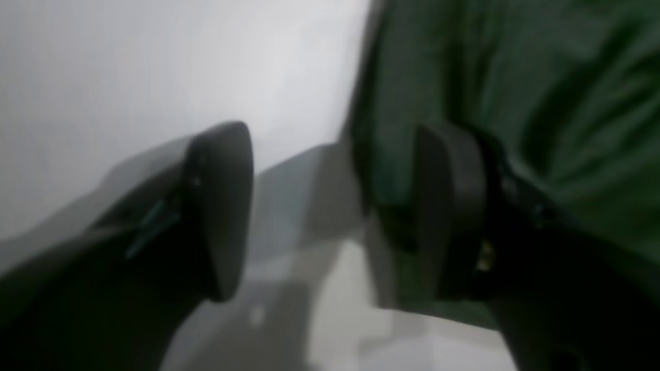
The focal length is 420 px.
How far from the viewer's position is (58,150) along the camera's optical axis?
0.357 feet

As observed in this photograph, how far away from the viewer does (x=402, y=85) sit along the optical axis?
0.447 ft

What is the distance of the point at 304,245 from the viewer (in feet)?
0.443

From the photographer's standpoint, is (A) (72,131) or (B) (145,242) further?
(A) (72,131)

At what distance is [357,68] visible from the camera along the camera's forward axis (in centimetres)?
13.4

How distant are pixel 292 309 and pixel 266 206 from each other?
0.035 meters

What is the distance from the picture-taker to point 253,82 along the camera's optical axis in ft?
0.405

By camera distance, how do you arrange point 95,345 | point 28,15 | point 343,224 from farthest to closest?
point 343,224, point 28,15, point 95,345

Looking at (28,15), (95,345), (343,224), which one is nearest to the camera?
(95,345)

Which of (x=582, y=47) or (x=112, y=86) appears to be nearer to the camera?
(x=112, y=86)

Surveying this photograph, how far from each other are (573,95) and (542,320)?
0.120 metres

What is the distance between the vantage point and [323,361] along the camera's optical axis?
14.2 cm

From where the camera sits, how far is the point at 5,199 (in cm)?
10.6

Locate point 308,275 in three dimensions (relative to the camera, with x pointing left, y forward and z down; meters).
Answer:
(0.007, 0.137, 0.029)

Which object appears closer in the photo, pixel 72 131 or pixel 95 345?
pixel 95 345

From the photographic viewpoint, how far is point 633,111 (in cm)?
16.9

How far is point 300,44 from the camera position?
127mm

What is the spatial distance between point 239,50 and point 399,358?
11.7 cm

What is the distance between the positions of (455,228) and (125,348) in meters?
0.062

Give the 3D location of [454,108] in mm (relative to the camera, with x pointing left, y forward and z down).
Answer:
(-44, 146, -27)

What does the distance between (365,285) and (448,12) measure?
0.096m

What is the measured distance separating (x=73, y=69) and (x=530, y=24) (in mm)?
151

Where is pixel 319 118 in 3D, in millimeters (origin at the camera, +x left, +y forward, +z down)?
(3, 132, -21)
